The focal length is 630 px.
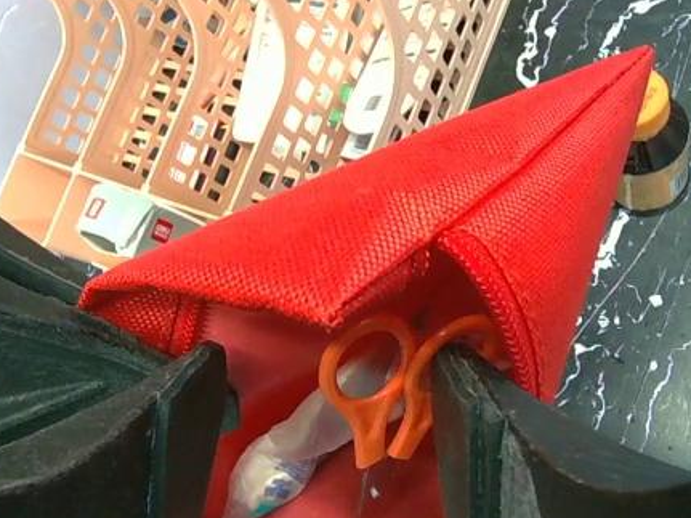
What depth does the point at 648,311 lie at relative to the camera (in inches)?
13.48

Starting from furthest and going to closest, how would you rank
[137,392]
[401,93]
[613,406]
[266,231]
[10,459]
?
[401,93]
[613,406]
[266,231]
[137,392]
[10,459]

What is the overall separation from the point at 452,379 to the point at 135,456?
0.198 ft

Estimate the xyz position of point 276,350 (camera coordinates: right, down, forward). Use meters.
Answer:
(-0.017, 0.022, 0.153)

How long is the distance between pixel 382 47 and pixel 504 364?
35.9 centimetres

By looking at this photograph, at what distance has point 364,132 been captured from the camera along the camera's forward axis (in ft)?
1.34

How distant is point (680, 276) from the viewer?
34.0 cm

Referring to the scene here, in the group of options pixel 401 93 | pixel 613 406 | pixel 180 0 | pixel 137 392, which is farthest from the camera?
pixel 180 0

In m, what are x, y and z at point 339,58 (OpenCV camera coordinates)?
(-0.004, -0.137, 0.437)

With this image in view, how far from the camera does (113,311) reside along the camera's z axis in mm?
145

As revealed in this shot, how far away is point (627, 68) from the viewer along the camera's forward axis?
0.15 metres

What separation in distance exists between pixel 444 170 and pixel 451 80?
31.4cm

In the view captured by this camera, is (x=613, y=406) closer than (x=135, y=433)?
No

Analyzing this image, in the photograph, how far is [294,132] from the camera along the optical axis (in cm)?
41.8

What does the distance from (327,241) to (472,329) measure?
0.124ft

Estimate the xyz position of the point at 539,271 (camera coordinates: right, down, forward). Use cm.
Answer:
(3.8, 0.3, 12.3)

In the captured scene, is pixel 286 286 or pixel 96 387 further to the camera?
pixel 96 387

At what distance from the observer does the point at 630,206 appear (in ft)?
1.16

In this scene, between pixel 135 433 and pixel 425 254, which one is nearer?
pixel 135 433

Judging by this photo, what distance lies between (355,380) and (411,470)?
0.03 metres

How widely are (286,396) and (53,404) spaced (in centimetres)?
5.4

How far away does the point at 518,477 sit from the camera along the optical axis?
8.0 cm

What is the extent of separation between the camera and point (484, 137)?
0.14 m
